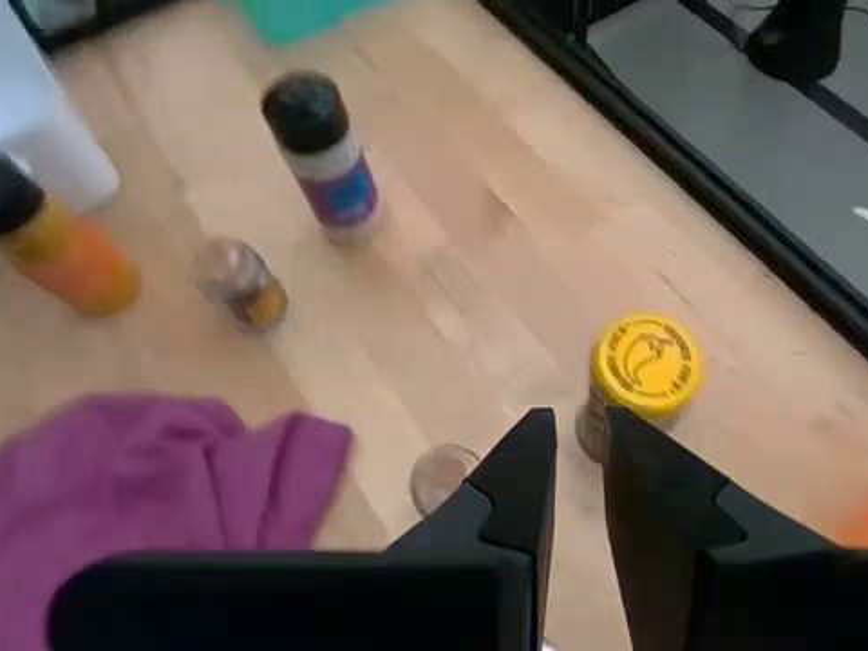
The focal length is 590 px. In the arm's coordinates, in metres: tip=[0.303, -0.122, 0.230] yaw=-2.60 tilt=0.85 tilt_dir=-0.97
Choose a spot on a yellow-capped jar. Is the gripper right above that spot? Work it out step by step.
Yellow-capped jar: at (648, 364)
Spot straight below the gripper: (568, 566)
Offset right in the picture ≈ 0.036 m
Offset up in the picture ≈ 0.072 m
Picture right, in the arm's axes = (cos(yaw), sin(yaw)) = (cos(-2.60), sin(-2.60)) = (-0.857, -0.516)
Picture up, in the arm's axes = (-sin(yaw), cos(yaw)) = (0.516, -0.857)
Move = offset right × picture right + offset up × picture up = 0.036 × (-0.857, -0.516) + 0.072 × (0.516, -0.857) = (0.006, -0.080) m
Target = tip + move = (0.303, -0.122) + (0.006, -0.080) = (0.309, -0.202) m
Length of the move = √(0.006² + (-0.080)²) = 0.080 m
Lined up (within 0.02 m)? 0.080 ≥ 0.02, so no
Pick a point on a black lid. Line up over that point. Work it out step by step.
Black lid: at (302, 107)
Spot straight below the gripper: (568, 566)
Offset right in the picture ≈ -0.141 m
Offset up in the picture ≈ 0.222 m
Picture right, in the arm's axes = (cos(yaw), sin(yaw)) = (cos(-2.60), sin(-2.60)) = (-0.857, -0.516)
Picture up, in the arm's axes = (-sin(yaw), cos(yaw)) = (0.516, -0.857)
Move = offset right × picture right + offset up × picture up = -0.141 × (-0.857, -0.516) + 0.222 × (0.516, -0.857) = (0.235, -0.117) m
Target = tip + move = (0.303, -0.122) + (0.235, -0.117) = (0.538, -0.239) m
Length of the move = √(0.235² + (-0.117)²) = 0.263 m
Lined up already (within 0.02 m)? 0.263 ≥ 0.02, so no
